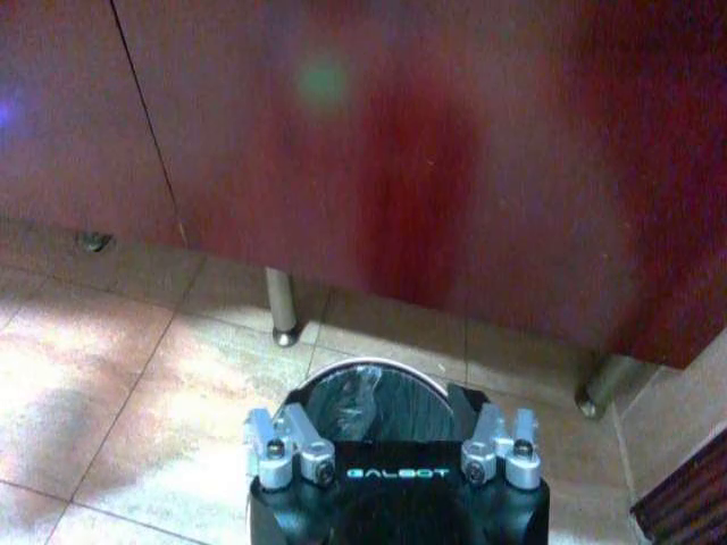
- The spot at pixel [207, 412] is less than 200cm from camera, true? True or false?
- True.
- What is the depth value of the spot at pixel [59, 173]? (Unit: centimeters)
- 54.5cm.
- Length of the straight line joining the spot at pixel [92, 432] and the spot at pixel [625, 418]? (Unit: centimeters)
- 95.7cm.
